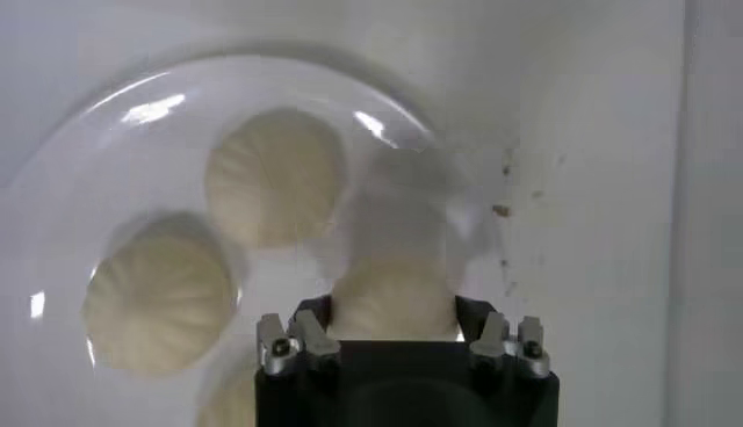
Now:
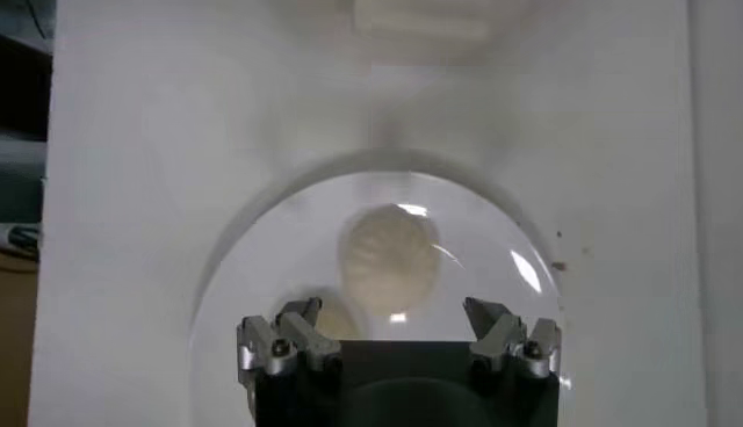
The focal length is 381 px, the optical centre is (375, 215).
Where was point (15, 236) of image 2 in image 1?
out of view
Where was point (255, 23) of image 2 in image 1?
out of view
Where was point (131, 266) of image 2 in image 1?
out of view
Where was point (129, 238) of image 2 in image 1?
out of view
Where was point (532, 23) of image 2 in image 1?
out of view
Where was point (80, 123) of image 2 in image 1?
out of view
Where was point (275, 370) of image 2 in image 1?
on the gripper
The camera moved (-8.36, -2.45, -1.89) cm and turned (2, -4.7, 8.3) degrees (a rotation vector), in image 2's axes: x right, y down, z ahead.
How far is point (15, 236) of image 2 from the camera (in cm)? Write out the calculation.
Match in image 1: out of view, so can't triangulate
Estimated depth ≈ 80.5 cm
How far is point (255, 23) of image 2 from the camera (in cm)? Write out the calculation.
Match in image 1: out of view, so can't triangulate
Estimated depth ≈ 31.7 cm
